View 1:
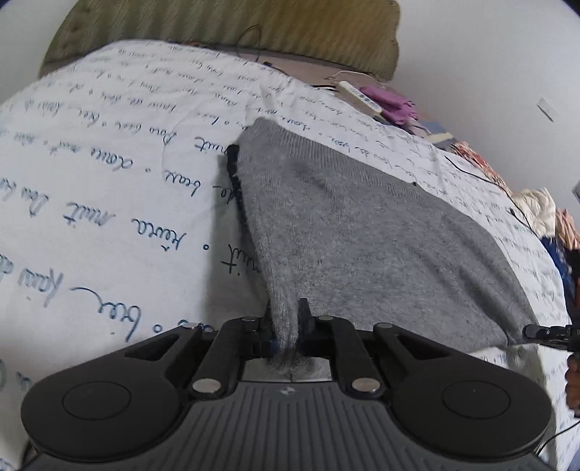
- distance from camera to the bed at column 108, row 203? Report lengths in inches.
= 6.8
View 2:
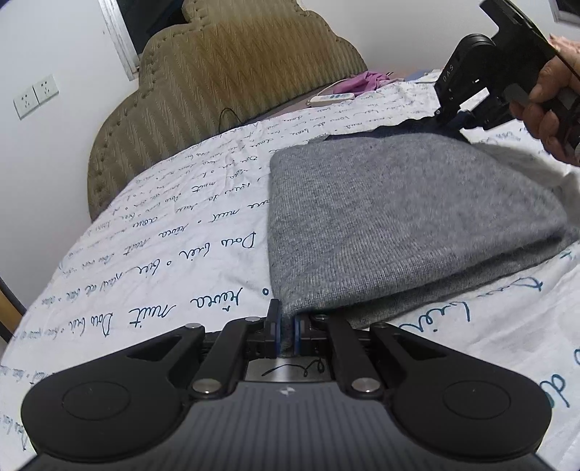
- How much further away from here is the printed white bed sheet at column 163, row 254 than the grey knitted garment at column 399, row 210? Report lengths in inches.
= 4.0
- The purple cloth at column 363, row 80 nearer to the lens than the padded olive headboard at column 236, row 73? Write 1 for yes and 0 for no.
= 1
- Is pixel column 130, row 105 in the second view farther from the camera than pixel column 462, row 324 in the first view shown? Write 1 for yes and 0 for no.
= 1
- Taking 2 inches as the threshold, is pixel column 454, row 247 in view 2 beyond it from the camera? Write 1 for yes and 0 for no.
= 1
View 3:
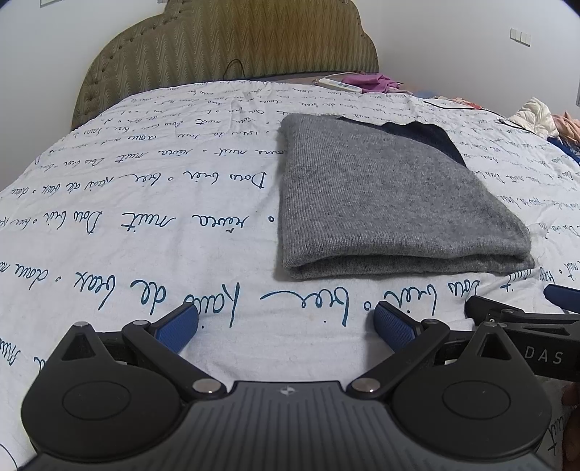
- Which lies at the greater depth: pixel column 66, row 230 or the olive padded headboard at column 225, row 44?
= olive padded headboard at column 225, row 44
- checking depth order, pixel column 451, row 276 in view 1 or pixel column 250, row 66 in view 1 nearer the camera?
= pixel column 451, row 276 in view 1
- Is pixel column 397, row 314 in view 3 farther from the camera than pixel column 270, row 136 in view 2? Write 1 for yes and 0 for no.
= 0
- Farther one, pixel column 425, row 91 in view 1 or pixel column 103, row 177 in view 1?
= pixel column 425, row 91 in view 1
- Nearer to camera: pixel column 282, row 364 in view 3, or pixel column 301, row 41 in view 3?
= pixel column 282, row 364 in view 3
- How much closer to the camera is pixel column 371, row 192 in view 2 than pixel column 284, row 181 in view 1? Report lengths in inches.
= 2.5
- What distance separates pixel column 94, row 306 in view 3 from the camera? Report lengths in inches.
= 4.8
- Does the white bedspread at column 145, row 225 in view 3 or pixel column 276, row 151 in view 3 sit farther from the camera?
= pixel column 276, row 151 in view 3
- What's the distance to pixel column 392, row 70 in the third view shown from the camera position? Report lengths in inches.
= 68.2
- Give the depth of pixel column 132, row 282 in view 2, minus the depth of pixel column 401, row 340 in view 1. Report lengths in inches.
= 5.7
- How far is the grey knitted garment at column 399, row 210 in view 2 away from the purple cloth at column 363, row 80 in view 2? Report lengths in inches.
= 37.2
